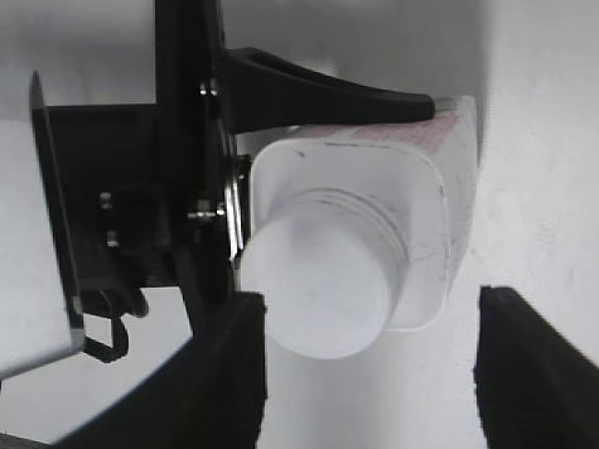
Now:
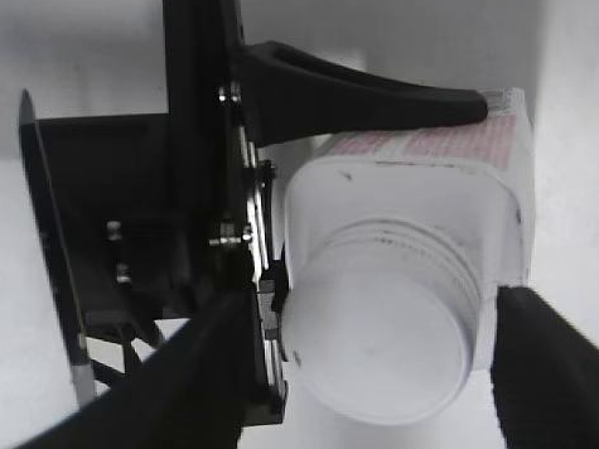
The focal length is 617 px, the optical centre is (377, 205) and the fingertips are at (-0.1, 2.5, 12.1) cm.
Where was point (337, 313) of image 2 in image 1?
[283, 258]
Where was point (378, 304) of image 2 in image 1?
[317, 252]
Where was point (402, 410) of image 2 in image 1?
[338, 345]
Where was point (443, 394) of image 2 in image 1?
[371, 330]
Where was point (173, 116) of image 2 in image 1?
[160, 107]
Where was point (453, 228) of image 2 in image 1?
[386, 198]
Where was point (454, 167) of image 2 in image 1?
[389, 148]
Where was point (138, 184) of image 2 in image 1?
[127, 160]
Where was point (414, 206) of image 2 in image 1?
[354, 179]
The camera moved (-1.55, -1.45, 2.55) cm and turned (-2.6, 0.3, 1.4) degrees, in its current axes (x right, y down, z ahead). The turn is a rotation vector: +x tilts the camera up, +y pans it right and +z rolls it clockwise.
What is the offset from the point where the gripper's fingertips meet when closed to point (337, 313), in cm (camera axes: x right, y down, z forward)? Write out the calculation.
In image 1: (283, 258)
Lens distortion: small
Corrected for the turn = (283, 258) rotated by (2.6, -0.3, -1.4) degrees = (281, 232)
Parallax in y = 232 - 313 = -81 px
Pixels from centre = 232 - 205 = 27 px
Depth = (focal length * move down - pixels from centre * move ahead) / parallax = (617 * (-1.45) - 27 * 2.55) / (-81) = (-894.65 - 68.85) / (-81) = -963.5 / (-81) = 11.9 cm
Right of the camera = (x - centre x) * depth / focal length = (337 - 377) * 11.9 / 617 = -0.8 cm
Down from the camera = (y - centre y) * depth / focal length = (313 - 205) * 11.9 / 617 = 2.1 cm
Offset = (right, down, depth) - fingertips = (-0.8, 2.1, 11.9) - (-0.1, 2.5, 12.1) = (-0.7, -0.4, -0.2) cm
Is that point where the fingertips would close? yes
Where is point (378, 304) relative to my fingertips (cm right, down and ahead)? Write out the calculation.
In image 1: (317, 252)
Lens distortion: small
Corrected for the turn = (317, 252) rotated by (2.6, -0.3, -1.4) degrees = (315, 225)
Parallax in y = 225 - 304 = -79 px
Pixels from centre = 225 - 205 = 20 px
Depth = (focal length * move down - pixels from centre * move ahead) / parallax = (617 * (-1.45) - 20 * 2.55) / (-79) = (-894.65 - 51) / (-79) = -945.65 / (-79) = 12.0 cm
Right of the camera = (x - centre x) * depth / focal length = (378 - 377) * 12.0 / 617 = 0.0 cm
Down from the camera = (y - centre y) * depth / focal length = (304 - 205) * 12.0 / 617 = 1.9 cm
Offset = (right, down, depth) - fingertips = (0.0, 1.9, 12.0) - (-0.1, 2.5, 12.1) = (0.1, -0.6, -0.1) cm
Is that point where the fingertips would close? yes
